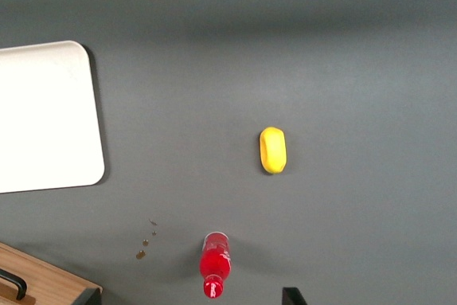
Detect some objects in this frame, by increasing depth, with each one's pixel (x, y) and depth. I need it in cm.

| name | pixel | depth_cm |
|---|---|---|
| red bottle | [215, 263] | 47.6 |
| yellow soap bar | [273, 152] | 53.0 |

